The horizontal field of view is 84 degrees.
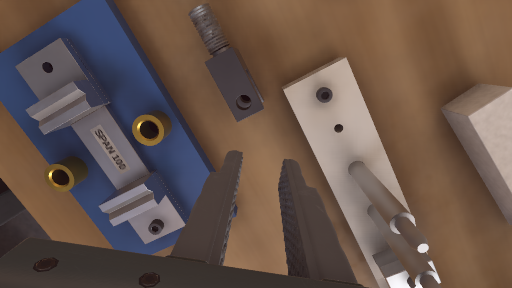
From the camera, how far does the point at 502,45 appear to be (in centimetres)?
26.0

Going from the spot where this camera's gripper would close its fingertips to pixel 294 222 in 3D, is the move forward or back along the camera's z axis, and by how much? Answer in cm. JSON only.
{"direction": "back", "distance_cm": 7.9}

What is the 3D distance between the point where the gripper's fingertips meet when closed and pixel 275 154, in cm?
9.1

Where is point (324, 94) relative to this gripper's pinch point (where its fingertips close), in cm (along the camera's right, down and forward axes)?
(5.7, -6.3, 4.3)

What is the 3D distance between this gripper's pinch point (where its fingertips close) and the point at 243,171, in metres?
0.098

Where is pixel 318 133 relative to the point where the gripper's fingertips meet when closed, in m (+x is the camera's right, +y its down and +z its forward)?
(0.055, -0.029, 0.057)

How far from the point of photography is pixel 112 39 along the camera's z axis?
248 mm

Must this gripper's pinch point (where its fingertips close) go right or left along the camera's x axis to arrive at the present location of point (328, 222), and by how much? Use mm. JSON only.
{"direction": "right", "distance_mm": 29}

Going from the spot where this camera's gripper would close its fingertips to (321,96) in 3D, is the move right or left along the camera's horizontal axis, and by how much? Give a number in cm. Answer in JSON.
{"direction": "right", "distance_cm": 5.3}

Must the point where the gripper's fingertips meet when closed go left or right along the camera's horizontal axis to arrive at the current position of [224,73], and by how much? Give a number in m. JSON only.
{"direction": "left", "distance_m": 0.028}

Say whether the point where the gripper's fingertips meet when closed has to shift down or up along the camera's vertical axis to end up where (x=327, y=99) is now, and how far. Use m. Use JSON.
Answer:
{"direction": "up", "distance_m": 0.058}

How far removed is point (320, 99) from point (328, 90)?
0.010 meters

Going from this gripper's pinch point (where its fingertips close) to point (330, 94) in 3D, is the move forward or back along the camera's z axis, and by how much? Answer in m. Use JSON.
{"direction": "forward", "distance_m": 0.038}

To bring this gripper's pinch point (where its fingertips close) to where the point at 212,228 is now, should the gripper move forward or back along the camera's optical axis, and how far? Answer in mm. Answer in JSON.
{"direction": "back", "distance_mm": 100}

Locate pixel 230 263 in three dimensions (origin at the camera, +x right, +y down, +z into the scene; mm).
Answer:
(-30, 142, 338)

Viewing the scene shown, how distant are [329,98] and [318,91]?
0.037 ft

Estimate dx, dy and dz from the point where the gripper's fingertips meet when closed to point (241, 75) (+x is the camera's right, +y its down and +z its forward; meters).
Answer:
(-0.015, -0.073, 0.017)

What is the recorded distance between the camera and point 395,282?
0.859 feet

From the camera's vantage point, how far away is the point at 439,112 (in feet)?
0.916
